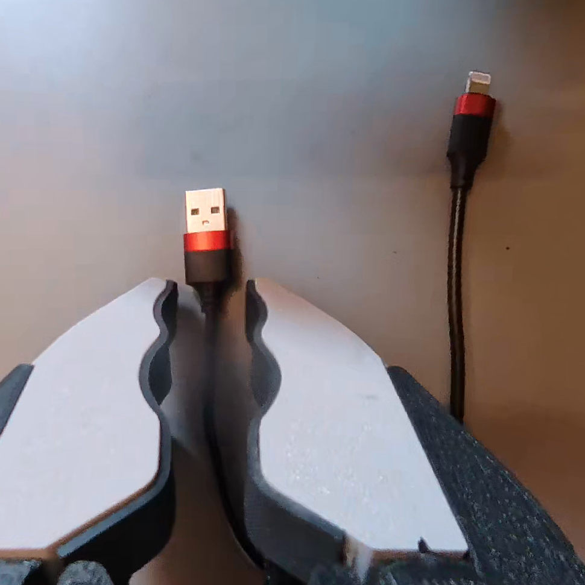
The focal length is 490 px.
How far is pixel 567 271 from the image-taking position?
157 mm

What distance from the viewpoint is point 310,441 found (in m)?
0.079

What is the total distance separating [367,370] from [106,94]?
117 millimetres

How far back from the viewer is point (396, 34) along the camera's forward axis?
15.8 centimetres

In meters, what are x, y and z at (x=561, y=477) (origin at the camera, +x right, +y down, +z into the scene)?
(0.075, 0.054, 0.152)

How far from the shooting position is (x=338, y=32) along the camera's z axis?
0.512ft

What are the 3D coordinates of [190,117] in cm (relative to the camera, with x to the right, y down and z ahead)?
(-3.3, -5.3, 15.0)

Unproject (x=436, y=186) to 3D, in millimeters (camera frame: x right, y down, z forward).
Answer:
(40, -31, 155)

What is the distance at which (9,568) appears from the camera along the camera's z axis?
0.177ft

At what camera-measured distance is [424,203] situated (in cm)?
15.5

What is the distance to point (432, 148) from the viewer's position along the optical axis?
15.6cm

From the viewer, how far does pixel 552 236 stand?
0.517 ft

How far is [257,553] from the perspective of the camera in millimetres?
140
